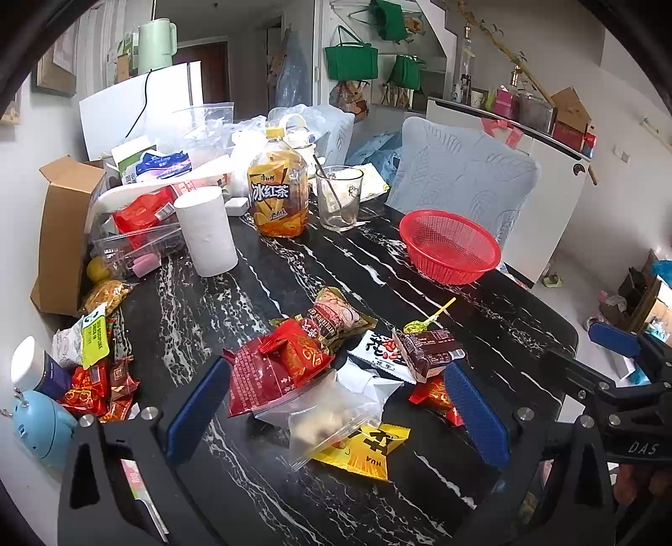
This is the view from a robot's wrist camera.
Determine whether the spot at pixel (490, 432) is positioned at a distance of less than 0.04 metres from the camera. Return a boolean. False
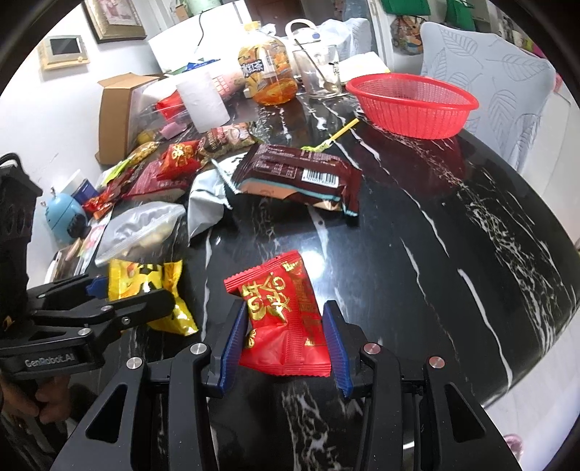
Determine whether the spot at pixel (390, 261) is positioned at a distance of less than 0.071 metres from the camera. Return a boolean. False
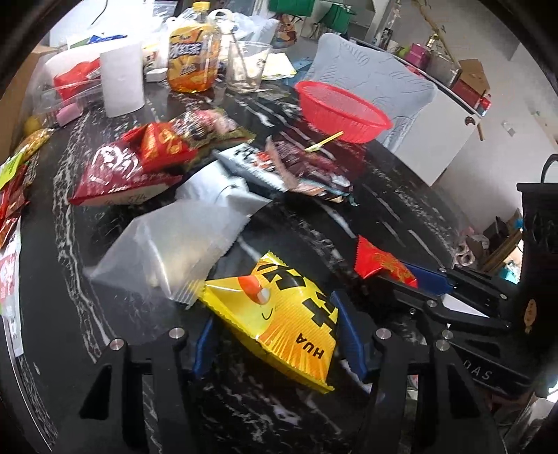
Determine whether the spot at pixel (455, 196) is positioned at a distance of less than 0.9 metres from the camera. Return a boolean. False
